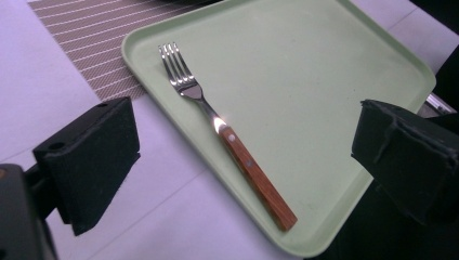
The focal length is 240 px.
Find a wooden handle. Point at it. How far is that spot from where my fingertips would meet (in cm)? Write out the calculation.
Where the fingertips would meet: at (239, 119), depth ~ 10.8 cm
Wooden handle: at (280, 213), depth ~ 19.1 cm
Ahead = object depth - fingertip depth = 19.1 - 10.8 = 8.3 cm
Right of the fingertips ~ 3.7 cm
Down from the fingertips ~ 7.3 cm
Total distance = sqrt(ahead**2 + right**2 + down**2) = sqrt(8.3**2 + 3.7**2 + 7.3**2) = 11.7 cm
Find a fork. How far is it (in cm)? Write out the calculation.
Position in the image: (184, 82)
Edge pixels: (161, 46), (288, 229)
Size in the image = sqrt((288 - 161)**2 + (229 - 46)**2) = 223 px
Physical size ~ 21.5 cm
Depth = focal length * physical size / size in the image = 240 * 21.5 / 223 = 23.1 cm
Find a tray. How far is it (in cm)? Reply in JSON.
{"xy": [290, 59], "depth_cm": 29.9}
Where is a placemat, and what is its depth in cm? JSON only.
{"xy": [88, 25], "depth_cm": 24.0}
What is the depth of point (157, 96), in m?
0.214
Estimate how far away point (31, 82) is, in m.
0.197
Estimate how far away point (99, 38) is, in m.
0.236
